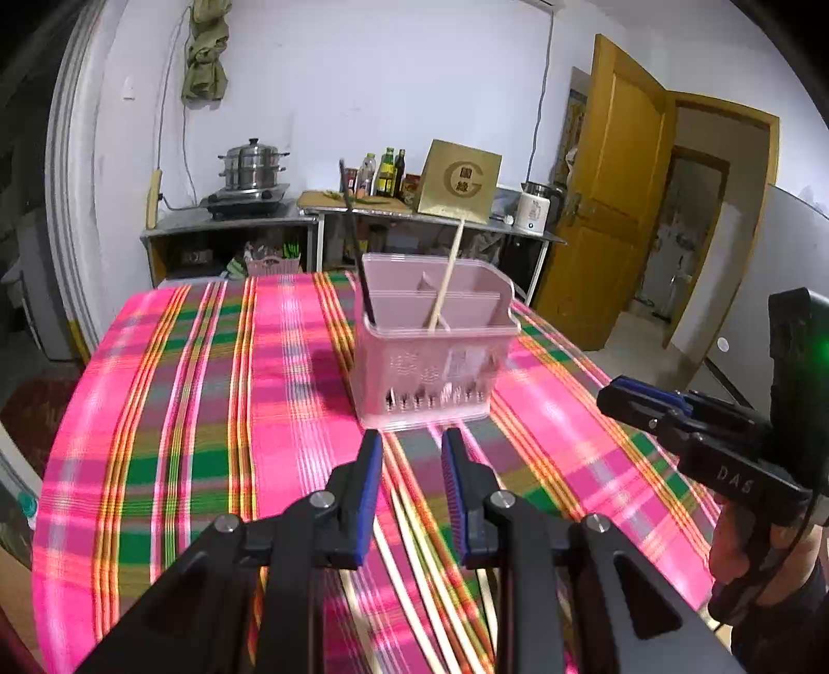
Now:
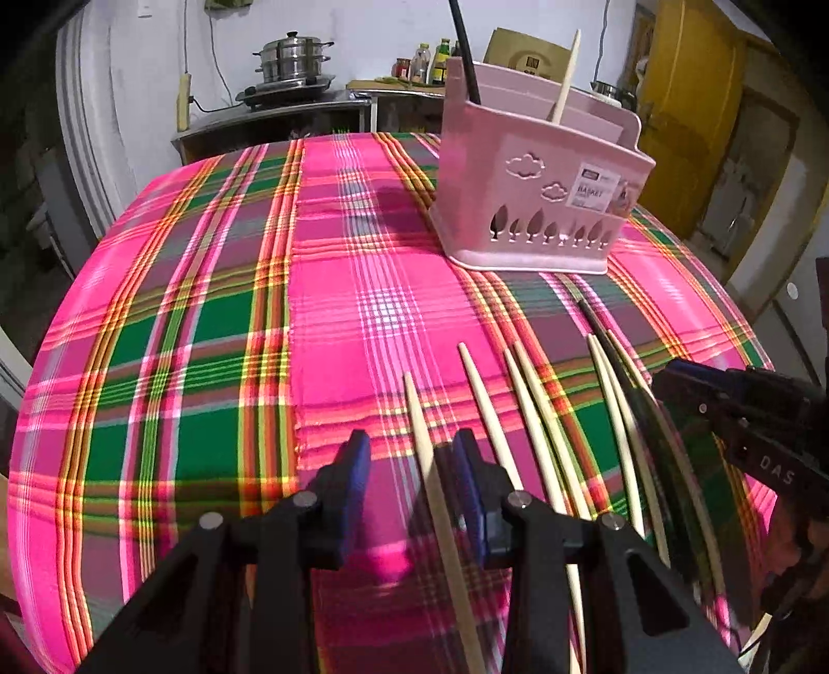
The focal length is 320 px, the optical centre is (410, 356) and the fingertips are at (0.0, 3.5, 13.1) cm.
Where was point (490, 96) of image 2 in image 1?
[384, 305]
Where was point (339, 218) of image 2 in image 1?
[283, 384]
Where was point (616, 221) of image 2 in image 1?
[489, 376]
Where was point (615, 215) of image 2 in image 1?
[487, 373]
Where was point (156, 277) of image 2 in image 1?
[151, 418]
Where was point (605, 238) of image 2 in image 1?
[482, 390]
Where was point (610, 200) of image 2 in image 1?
[480, 368]
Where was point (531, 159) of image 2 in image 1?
[409, 359]
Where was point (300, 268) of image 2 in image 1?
[258, 430]
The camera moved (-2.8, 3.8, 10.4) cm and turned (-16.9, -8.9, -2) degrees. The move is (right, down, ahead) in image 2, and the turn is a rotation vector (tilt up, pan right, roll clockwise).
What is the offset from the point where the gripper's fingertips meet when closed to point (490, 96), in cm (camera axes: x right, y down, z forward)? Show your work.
Match in image 1: (384, 305)
Lens distortion: too large to triangulate
Depth by eye ≈ 14.6 cm
Right of the camera ≈ 5.0 cm
Down from the camera ≈ -16.3 cm
From the fingertips = (right, down, depth) − fingertips = (5.0, -16.3, 14.6) − (0.0, 3.5, 13.1) = (5.0, -19.8, 1.5) cm
Between the fingers? no
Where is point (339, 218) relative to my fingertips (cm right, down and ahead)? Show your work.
Match in image 1: (283, 384)
Lens distortion: too large to triangulate
Depth by eye ≈ 23.8 cm
Right of the camera ≈ -5.7 cm
Down from the camera ≈ -11.2 cm
From the fingertips = (right, down, depth) − fingertips = (-5.7, -11.2, 23.8) − (0.0, 3.5, 13.1) = (-5.7, -14.7, 10.7) cm
Between the fingers? no
